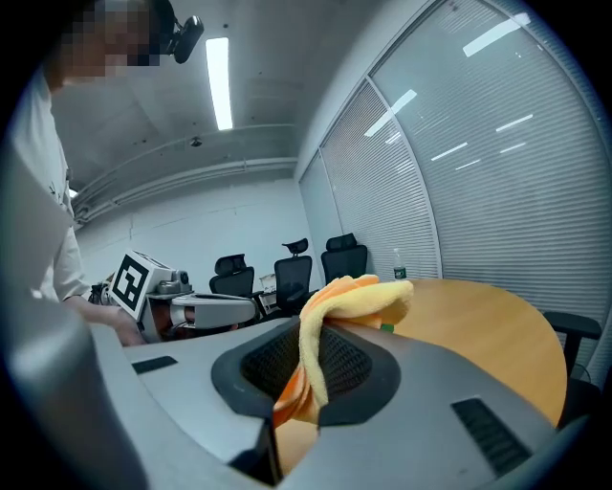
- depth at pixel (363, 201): 1.37 meters
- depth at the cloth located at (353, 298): 0.10 meters
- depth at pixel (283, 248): 2.82 meters
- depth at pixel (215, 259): 2.52 meters
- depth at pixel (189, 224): 2.45 meters
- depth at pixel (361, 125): 1.10 meters
